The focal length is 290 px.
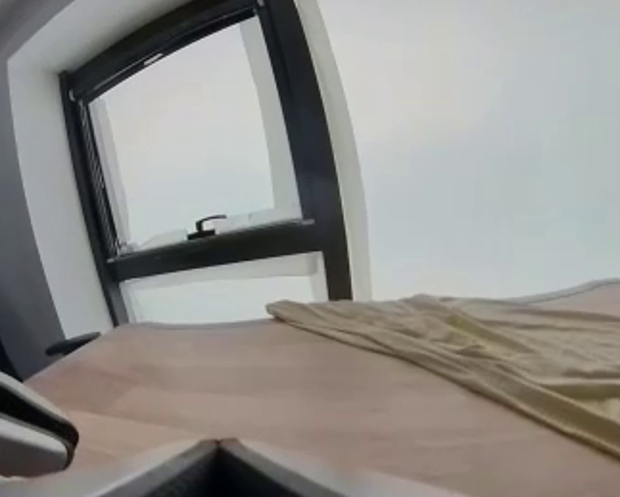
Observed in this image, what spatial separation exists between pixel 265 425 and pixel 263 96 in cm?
96.3

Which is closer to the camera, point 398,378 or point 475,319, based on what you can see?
point 398,378

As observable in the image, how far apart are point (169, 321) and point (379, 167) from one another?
97.6cm

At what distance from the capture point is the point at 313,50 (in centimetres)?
85.9

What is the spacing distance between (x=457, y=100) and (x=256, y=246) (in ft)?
2.637

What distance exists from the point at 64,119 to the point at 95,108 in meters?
0.141

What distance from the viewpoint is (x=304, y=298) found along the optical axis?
1.018 metres

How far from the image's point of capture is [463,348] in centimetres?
40.5

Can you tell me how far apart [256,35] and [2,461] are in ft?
3.868

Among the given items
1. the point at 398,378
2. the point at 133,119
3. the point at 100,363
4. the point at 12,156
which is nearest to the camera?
the point at 398,378

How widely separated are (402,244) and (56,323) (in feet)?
4.017

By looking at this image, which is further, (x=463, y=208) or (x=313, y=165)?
(x=463, y=208)

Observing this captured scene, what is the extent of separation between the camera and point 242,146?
975 mm

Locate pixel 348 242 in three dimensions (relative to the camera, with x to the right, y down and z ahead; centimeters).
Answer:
(11.4, -1.8, 89.9)

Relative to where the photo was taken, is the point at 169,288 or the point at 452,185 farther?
the point at 169,288

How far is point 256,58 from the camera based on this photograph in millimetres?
918

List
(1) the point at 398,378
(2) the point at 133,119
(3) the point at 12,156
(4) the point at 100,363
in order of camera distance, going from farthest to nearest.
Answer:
(2) the point at 133,119
(3) the point at 12,156
(4) the point at 100,363
(1) the point at 398,378

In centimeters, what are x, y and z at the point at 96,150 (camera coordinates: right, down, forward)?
(-85.2, -45.3, 98.7)

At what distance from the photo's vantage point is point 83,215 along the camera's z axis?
0.936 meters

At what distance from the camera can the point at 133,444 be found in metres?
0.253

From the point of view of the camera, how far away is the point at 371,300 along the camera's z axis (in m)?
1.011

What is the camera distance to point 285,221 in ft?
3.177

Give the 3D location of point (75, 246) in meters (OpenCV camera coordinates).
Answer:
(-0.876, -0.037, 0.871)
